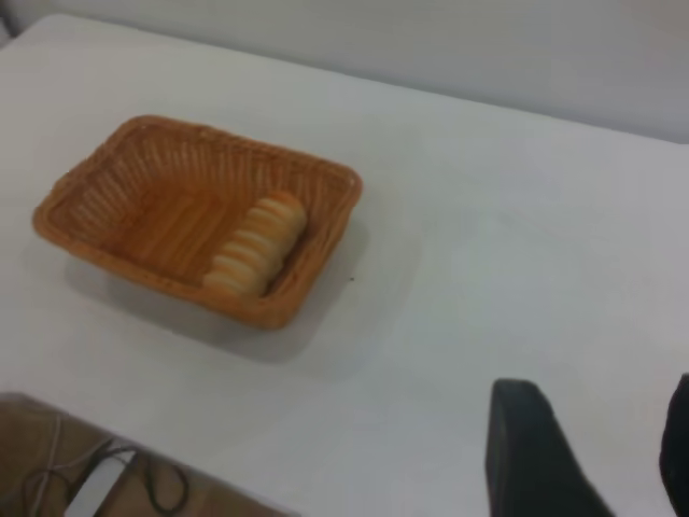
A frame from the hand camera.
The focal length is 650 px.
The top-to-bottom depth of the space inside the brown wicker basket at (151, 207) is 7.4cm.
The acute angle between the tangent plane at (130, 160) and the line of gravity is 20 deg.
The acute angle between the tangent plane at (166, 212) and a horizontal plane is 0 deg.
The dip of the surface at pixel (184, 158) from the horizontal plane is 62 deg.
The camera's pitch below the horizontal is 51 deg.
